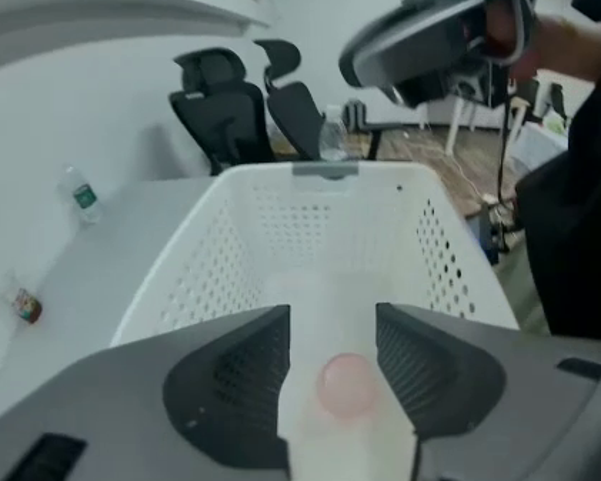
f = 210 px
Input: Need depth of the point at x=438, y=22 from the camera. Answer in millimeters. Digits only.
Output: 66
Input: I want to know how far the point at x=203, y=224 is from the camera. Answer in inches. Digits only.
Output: 8.8
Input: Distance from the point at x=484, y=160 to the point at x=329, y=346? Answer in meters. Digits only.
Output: 2.930
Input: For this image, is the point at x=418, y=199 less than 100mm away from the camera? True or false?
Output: False
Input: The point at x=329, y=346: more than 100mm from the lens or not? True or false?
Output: True
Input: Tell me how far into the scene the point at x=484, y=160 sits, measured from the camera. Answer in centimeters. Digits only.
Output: 193.8
